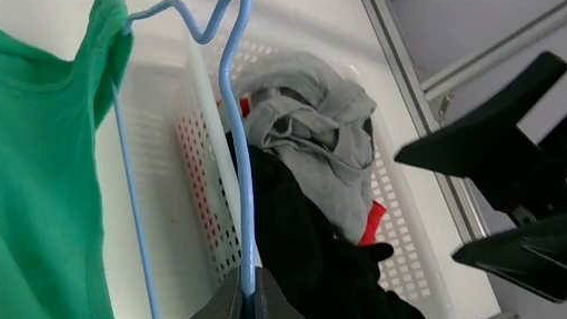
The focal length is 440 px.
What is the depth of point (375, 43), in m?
0.877
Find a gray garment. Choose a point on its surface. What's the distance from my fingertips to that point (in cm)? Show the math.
Where the fingertips would meet: at (249, 272), depth ≈ 14.9 cm
Gray garment: at (309, 116), depth ≈ 38.5 cm
Ahead = object depth - fingertip depth = 38.5 - 14.9 = 23.6 cm
Right of the fingertips ≈ 5.1 cm
Down from the fingertips ≈ -11.1 cm
Straight-line distance = √(ahead² + right² + down²) = √(23.6² + 5.1² + (-11.1)²) = 26.6 cm
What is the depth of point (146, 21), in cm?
48.6
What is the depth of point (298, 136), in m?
0.397
